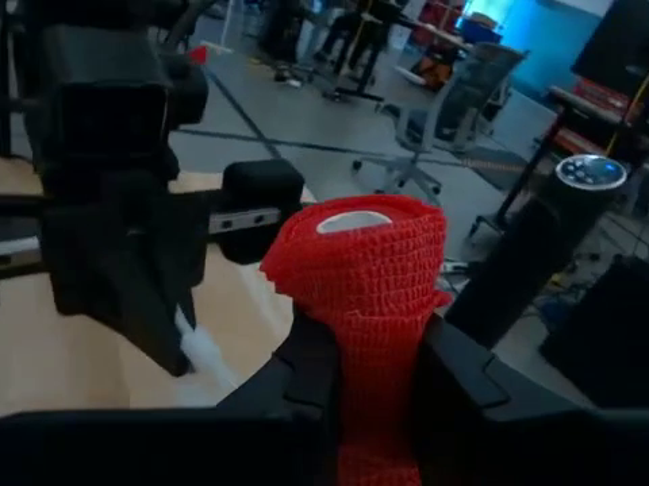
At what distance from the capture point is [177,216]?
0.202 meters

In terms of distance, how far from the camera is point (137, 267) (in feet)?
0.591

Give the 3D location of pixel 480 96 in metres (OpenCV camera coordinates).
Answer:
(0.981, -0.922, 2.749)

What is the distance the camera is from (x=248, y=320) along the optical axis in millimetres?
502

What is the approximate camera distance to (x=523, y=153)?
4841mm

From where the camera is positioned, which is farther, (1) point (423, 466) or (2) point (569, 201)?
(2) point (569, 201)

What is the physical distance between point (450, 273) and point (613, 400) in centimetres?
94.2

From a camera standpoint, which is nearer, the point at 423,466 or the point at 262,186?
the point at 423,466

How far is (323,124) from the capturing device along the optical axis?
3777 millimetres

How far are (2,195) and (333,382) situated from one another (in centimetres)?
58.5

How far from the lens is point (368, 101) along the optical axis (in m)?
4.903

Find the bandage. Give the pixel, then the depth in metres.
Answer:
(357,276), 0.083 metres

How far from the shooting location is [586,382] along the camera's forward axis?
2.009m

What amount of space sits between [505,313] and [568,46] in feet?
15.160

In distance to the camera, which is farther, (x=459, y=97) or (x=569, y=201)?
(x=459, y=97)

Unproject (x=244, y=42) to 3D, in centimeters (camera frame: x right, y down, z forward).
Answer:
(-92.2, -229.6, 502.7)

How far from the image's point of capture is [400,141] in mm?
2834

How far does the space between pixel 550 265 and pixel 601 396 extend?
1.435m
